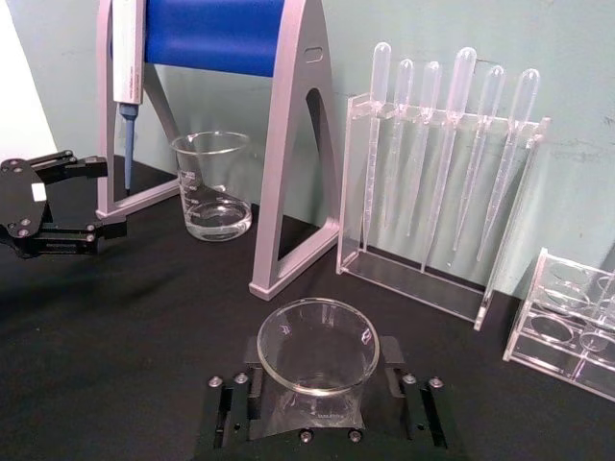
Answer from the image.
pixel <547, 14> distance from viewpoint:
281 mm
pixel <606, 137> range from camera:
291 mm
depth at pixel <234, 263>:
427 mm
